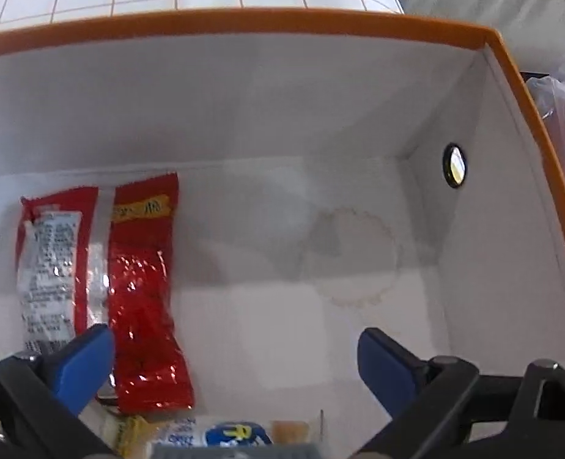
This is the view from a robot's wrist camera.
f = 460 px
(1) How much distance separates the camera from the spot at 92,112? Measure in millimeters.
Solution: The camera sees the spot at 92,112 at a depth of 195 mm.
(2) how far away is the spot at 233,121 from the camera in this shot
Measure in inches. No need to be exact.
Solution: From where the picture was taken, the spot at 233,121 is about 9 in away.
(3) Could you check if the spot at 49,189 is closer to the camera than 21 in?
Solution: yes
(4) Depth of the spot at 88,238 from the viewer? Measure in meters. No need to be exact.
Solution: Measured from the camera, the spot at 88,238 is 0.21 m away.
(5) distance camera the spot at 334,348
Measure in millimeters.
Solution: From the lens, the spot at 334,348 is about 232 mm away.
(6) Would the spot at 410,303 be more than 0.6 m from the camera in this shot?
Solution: no
